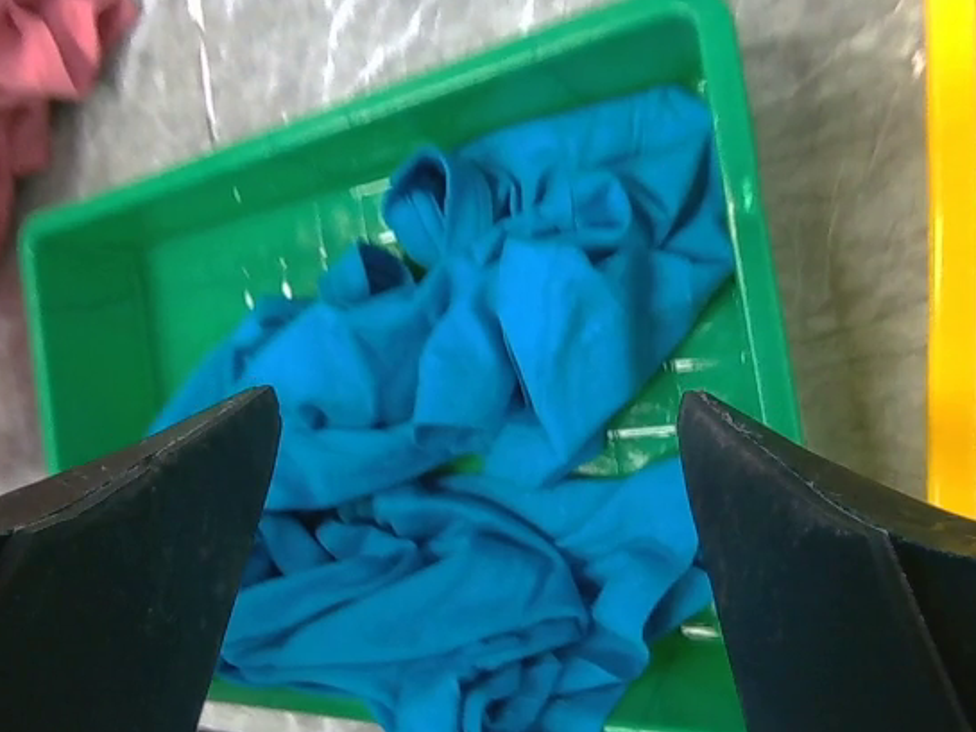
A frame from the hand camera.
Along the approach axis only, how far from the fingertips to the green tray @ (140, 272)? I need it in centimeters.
20.6 centimeters forward.
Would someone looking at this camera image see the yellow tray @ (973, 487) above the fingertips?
No.
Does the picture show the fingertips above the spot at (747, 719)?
Yes.
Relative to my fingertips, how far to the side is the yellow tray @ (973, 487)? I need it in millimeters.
Close to 133 millimeters to the right.
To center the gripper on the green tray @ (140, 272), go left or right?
For the green tray @ (140, 272), it's left.
